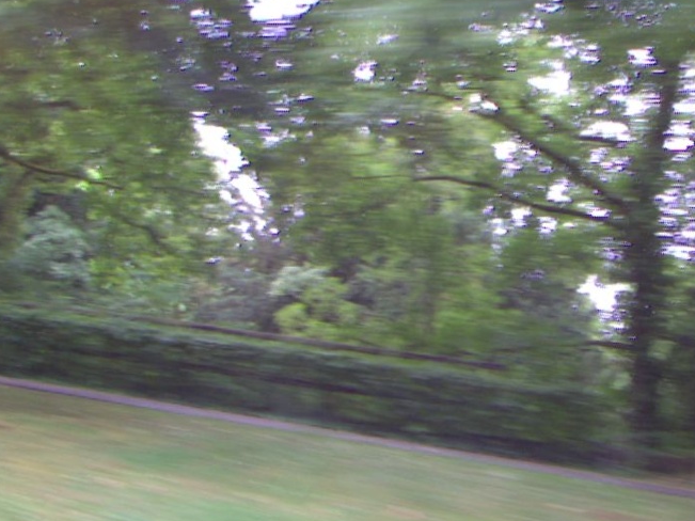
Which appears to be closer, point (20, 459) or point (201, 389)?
point (20, 459)

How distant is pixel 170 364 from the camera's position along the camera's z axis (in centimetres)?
1604

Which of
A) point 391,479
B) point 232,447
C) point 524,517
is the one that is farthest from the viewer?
point 232,447

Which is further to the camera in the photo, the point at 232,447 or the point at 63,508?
the point at 232,447

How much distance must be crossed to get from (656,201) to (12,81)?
1109 cm

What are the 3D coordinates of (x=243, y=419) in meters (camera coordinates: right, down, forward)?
(-1.33, 1.98, 13.50)

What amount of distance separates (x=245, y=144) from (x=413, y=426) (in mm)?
9240

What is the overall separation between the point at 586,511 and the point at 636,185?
38.6 ft

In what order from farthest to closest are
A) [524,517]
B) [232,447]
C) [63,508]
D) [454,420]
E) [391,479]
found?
[454,420], [232,447], [391,479], [524,517], [63,508]

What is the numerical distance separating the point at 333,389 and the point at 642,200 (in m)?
7.22

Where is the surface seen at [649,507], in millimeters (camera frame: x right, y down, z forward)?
(2786, 2191, 9445)

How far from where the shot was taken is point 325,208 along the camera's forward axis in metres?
20.9

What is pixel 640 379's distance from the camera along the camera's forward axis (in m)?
18.6

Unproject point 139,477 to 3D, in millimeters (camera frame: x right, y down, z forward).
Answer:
(-1590, 1596, 7982)

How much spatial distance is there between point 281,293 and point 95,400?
894 inches

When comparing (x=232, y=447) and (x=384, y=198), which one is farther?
(x=384, y=198)

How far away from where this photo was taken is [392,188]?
2245 cm

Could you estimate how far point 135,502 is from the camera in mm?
7200

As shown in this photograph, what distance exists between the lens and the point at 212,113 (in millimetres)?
9786

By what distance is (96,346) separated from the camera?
1788 centimetres

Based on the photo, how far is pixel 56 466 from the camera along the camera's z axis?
8163mm

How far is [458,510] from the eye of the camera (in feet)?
25.6

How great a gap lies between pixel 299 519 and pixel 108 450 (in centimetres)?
271
